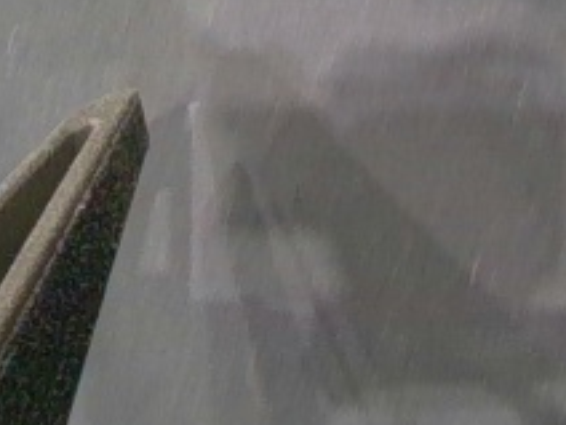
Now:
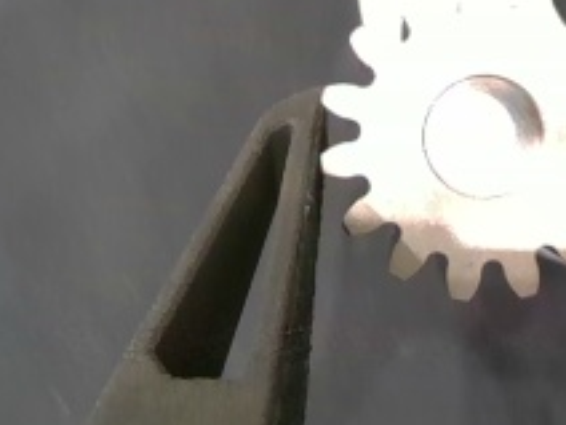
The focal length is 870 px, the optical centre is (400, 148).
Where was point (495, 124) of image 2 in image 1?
out of view
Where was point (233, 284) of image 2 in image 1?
on the gripper
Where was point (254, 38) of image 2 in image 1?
out of view
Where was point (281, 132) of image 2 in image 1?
on the gripper
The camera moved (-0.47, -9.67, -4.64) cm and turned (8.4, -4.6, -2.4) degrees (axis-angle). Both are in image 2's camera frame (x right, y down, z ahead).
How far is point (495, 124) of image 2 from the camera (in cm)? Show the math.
Same point in image 1: out of view, so can't triangulate
Depth: about 11.5 cm
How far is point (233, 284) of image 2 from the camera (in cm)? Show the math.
Same point in image 1: it moves with the camera, so can't triangulate
Depth: about 9.5 cm
